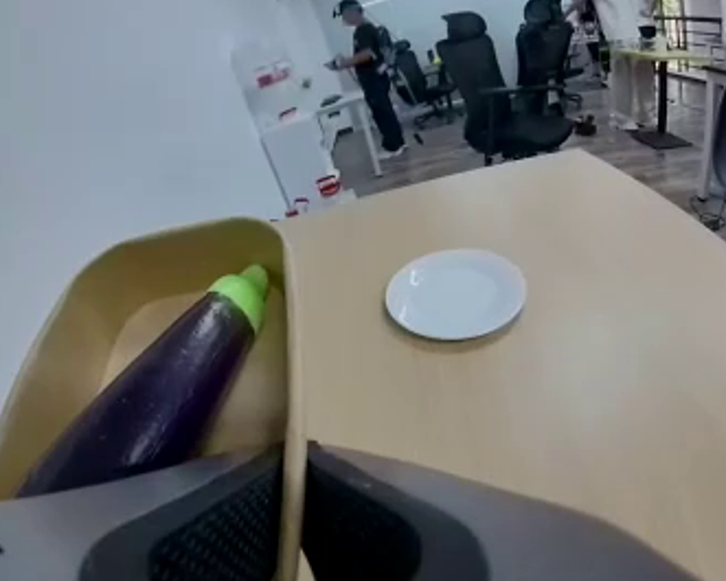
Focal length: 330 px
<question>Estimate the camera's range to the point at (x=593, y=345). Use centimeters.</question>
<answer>26.8 cm from the camera.</answer>
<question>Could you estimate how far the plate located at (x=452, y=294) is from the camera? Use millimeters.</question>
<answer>The depth is 360 mm.</answer>
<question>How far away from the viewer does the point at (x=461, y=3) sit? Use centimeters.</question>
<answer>Roughly 346.2 cm.</answer>
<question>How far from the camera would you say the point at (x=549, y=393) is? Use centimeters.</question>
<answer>24.7 cm or so.</answer>
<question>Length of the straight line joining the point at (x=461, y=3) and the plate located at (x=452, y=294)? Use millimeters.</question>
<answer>~4987 mm</answer>
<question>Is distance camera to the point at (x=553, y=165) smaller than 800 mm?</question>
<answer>Yes.</answer>
